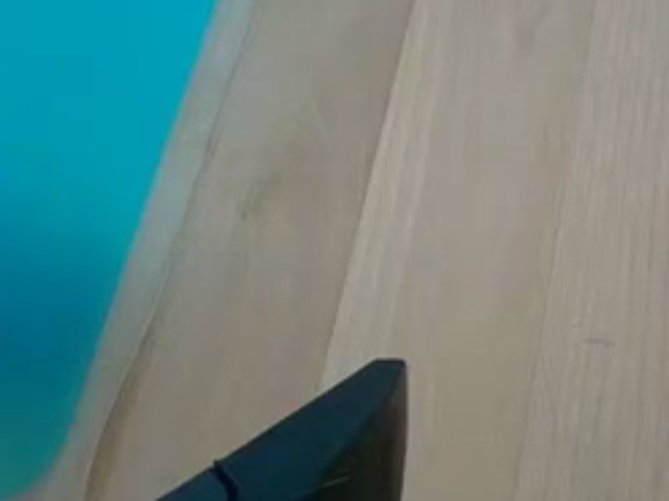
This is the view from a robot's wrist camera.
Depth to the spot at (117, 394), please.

8.5 inches

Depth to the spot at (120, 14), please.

8.4 inches

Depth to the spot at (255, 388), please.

7.9 inches

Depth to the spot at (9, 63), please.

7.3 inches

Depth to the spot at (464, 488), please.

6.8 inches

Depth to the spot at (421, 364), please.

7.3 inches

